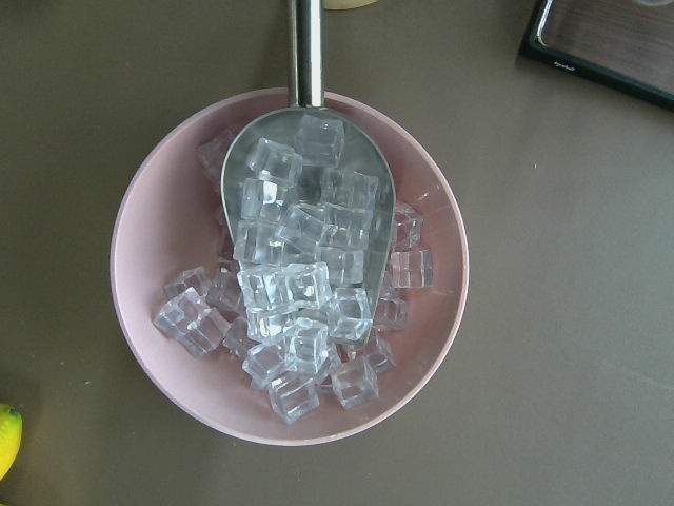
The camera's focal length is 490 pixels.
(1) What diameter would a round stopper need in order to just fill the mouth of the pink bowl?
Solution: about 192 millimeters
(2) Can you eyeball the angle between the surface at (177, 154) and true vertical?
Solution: about 15°
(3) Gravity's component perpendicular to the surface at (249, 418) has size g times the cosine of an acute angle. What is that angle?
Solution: about 81°
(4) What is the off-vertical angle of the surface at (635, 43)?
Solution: about 89°
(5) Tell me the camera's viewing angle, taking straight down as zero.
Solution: about 3°
